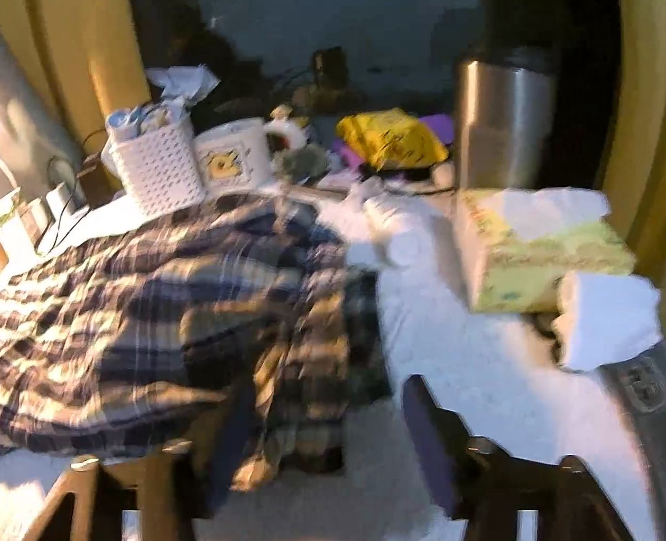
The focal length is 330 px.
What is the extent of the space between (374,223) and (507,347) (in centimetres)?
14.6

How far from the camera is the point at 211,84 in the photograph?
397 millimetres

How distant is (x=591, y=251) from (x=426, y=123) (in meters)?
0.347

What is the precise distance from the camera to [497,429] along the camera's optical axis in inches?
5.29

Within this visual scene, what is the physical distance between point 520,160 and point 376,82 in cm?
34.5

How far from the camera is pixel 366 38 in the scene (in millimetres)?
423

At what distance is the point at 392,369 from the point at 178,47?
48.9 centimetres

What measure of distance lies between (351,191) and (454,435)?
0.274m

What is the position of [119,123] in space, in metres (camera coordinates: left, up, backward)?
(0.239, 0.174, -0.287)

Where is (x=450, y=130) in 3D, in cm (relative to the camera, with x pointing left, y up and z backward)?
(-16.6, 20.3, -41.7)

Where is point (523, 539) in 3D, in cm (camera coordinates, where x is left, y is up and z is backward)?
(-8.6, -11.5, -8.8)

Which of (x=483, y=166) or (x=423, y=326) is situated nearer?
(x=423, y=326)

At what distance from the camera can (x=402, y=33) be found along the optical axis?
1.408 ft

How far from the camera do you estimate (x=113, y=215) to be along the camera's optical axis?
394 mm

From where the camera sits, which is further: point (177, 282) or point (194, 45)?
point (194, 45)

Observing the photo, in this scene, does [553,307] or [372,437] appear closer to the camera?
[372,437]

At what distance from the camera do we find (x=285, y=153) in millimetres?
348

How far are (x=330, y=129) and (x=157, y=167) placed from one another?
0.822ft

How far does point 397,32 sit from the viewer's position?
1.402ft

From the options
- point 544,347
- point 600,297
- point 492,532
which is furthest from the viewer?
point 544,347

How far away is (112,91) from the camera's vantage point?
314mm

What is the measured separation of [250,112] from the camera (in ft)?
1.461

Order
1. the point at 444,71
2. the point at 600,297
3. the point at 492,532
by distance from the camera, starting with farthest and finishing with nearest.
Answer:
the point at 444,71
the point at 600,297
the point at 492,532
